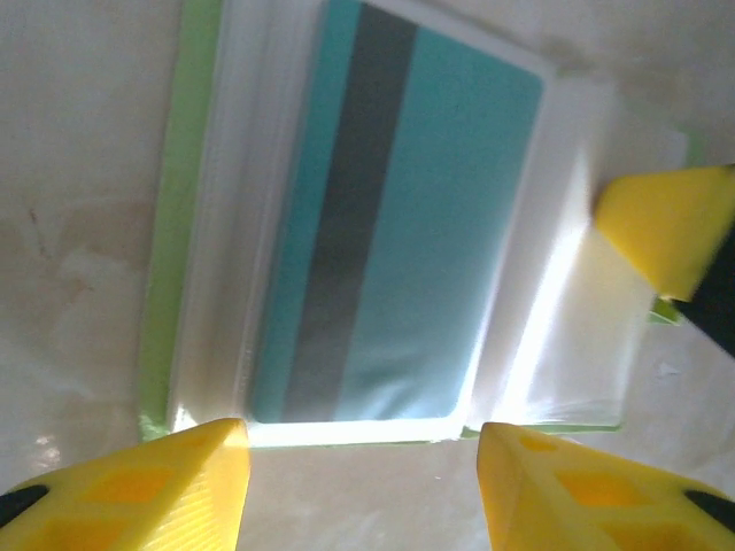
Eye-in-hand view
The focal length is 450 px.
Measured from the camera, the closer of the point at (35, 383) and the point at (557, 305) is the point at (35, 383).
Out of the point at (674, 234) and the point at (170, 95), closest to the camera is the point at (170, 95).
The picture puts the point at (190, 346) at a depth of 3.8 in.
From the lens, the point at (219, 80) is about 3.4 in away.
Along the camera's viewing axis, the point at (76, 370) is 3.4 in out.
